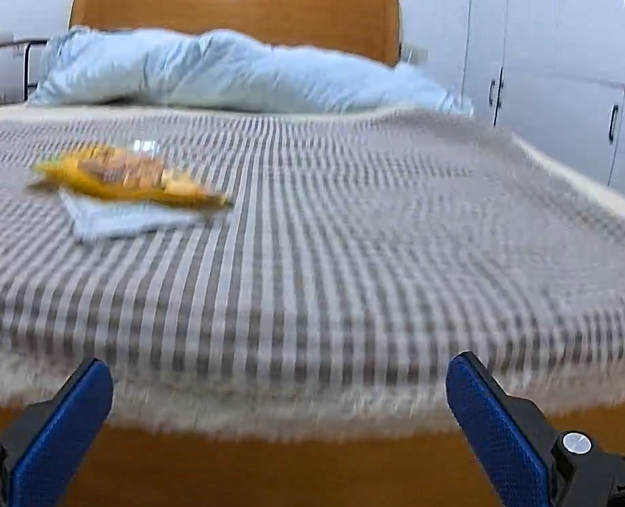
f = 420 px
Q1. How much depth separates the spot at pixel (577, 305) from the spot at pixel (537, 28)?
[A] 56.2 centimeters [B] 80.7 centimeters [C] 115.7 centimeters
A1. C

Q2. The spot at pixel (327, 101) or the spot at pixel (298, 398): which one is nearer the camera?
[A] the spot at pixel (298, 398) [B] the spot at pixel (327, 101)
A2. A

Q3. Out of the spot at pixel (528, 485) and the spot at pixel (19, 111), which is closer in?
[A] the spot at pixel (19, 111) [B] the spot at pixel (528, 485)
A3. B

